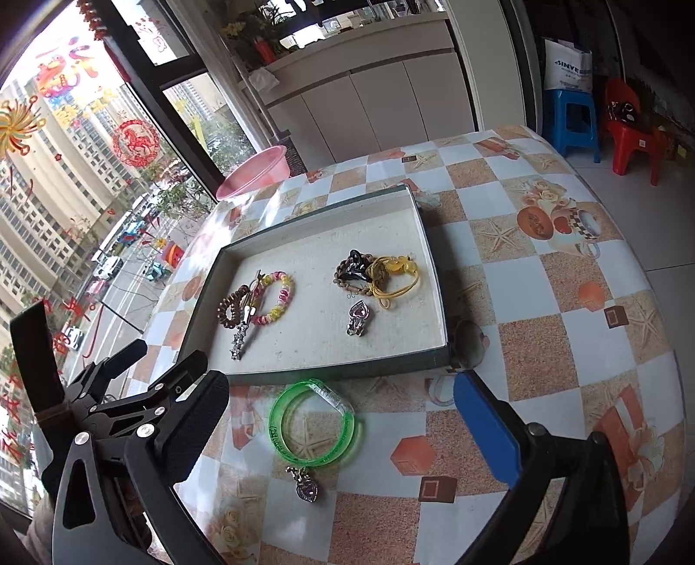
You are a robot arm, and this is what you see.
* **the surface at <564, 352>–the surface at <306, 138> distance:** 1603 mm.
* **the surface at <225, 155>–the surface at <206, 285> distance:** 1283 mm.
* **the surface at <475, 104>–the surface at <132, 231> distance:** 1706 mm.
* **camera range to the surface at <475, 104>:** 981 mm.
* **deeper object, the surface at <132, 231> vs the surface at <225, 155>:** The surface at <225, 155>.
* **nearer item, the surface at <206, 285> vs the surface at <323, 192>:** The surface at <206, 285>.
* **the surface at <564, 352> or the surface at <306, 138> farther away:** The surface at <306, 138>.
